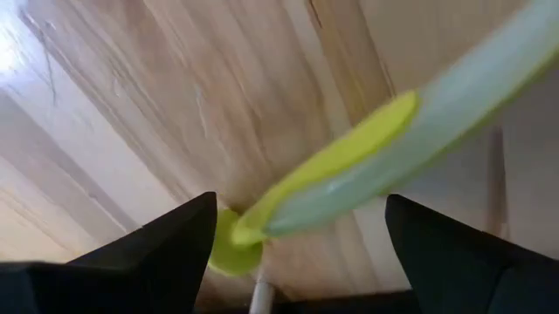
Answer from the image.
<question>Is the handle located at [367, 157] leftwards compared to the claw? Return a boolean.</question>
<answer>false</answer>
